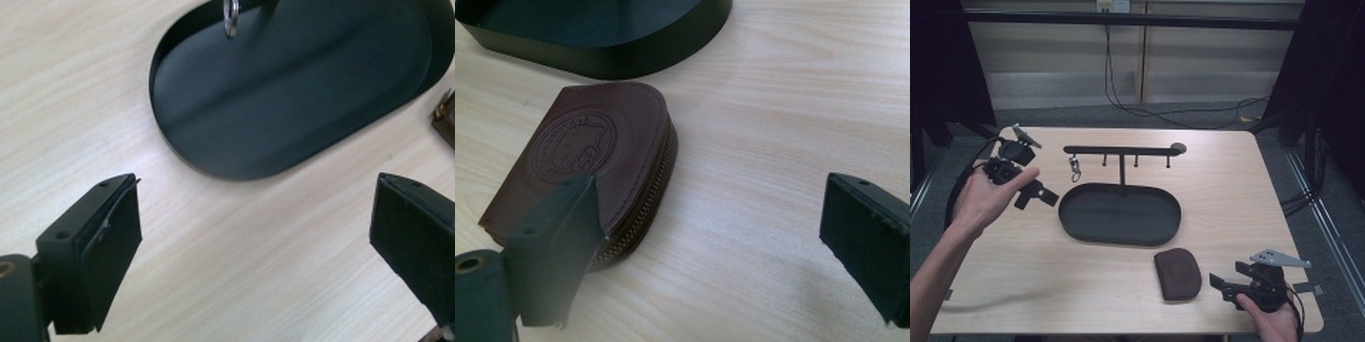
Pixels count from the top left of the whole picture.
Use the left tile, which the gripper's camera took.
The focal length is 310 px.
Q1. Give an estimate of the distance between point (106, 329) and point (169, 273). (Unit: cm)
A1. ~6.5 centimeters

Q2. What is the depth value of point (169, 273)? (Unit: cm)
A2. Approximately 25.7 centimeters.

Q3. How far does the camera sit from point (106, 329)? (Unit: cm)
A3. Point (106, 329) sits about 24.6 centimeters away.

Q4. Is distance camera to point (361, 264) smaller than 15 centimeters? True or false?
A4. False.

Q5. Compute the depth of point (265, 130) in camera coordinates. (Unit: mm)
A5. Roughly 283 millimeters from the viewpoint.

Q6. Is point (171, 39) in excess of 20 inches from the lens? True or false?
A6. False.

